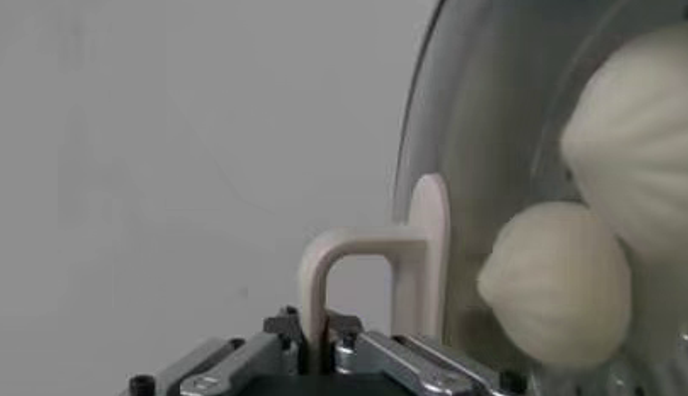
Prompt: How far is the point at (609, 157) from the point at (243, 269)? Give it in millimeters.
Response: 350 mm.

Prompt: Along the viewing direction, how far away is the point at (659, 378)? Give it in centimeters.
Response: 23.8 cm.

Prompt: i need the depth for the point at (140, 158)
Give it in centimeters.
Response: 46.0 cm.

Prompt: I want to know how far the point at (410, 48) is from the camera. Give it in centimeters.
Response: 47.8 cm.

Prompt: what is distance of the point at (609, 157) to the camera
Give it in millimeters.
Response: 190 mm.

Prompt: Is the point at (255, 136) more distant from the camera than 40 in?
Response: No.

